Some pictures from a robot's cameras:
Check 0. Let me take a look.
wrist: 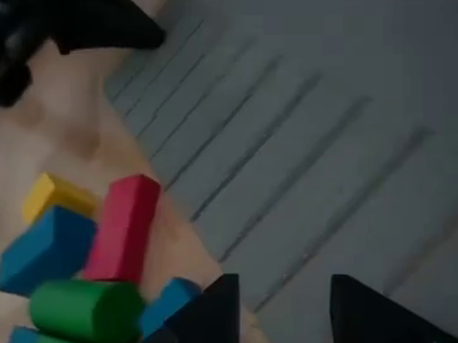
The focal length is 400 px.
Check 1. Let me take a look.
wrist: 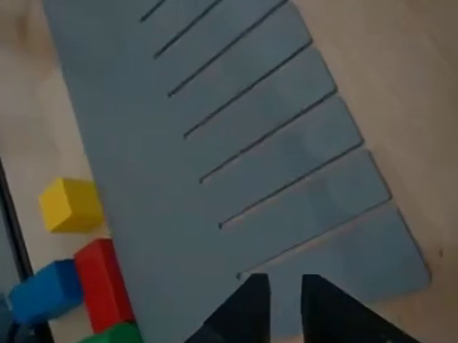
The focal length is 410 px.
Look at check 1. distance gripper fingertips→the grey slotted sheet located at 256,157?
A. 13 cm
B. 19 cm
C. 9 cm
A
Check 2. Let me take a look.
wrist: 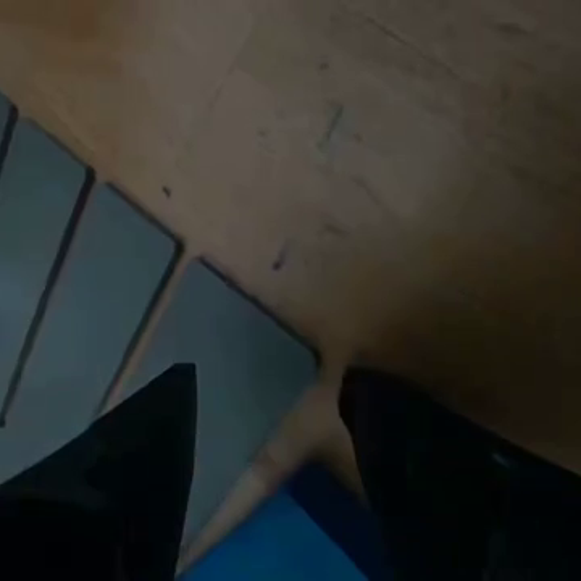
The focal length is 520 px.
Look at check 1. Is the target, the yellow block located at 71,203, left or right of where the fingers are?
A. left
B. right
A
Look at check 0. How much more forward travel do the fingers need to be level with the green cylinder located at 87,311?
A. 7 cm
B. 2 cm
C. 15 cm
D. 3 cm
A
